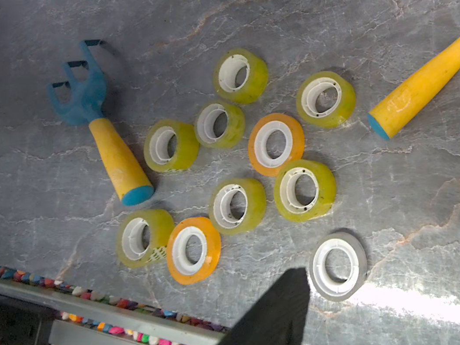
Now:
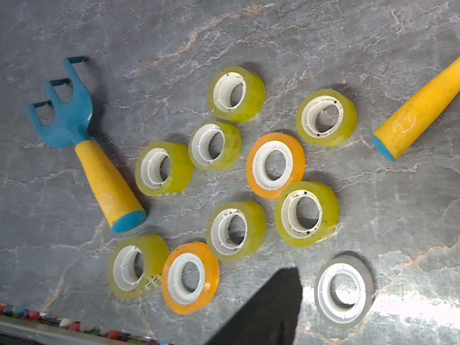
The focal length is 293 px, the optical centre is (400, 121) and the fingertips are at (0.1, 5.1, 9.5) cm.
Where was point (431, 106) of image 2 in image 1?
[425, 87]
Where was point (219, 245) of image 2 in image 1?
[221, 219]
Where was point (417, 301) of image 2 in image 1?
[408, 277]
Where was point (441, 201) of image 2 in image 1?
[435, 181]
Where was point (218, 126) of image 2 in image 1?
[223, 106]
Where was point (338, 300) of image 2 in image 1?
[333, 274]
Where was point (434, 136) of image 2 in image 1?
[429, 118]
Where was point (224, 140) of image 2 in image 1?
[228, 119]
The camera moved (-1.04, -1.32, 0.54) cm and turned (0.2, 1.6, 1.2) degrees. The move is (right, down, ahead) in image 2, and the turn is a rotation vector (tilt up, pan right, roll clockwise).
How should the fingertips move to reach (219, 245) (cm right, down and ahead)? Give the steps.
Match in image 1: (221, 219)
Lens distortion: small, but non-square pixels can throw off triangulation
Depth by eye ~ 24.7 cm
Right of the camera ~ -15.3 cm
Down from the camera ~ 9.7 cm
From the fingertips = (right, down, depth) - fingertips = (-15.3, 9.7, 24.7) - (0.1, 5.1, 9.5) = (-15.4, 4.6, 15.2) cm
Is that point where the fingertips would close? no
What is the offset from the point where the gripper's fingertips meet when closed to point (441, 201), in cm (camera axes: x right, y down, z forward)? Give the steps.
Match in image 1: (435, 181)
Lens distortion: small, but non-square pixels can throw off triangulation
Depth by eye ~ 22.9 cm
Right of the camera ~ 3.3 cm
Down from the camera ~ 5.8 cm
From the fingertips = (right, down, depth) - fingertips = (3.3, 5.8, 22.9) - (0.1, 5.1, 9.5) = (3.2, 0.7, 13.4) cm
Is that point where the fingertips would close? no
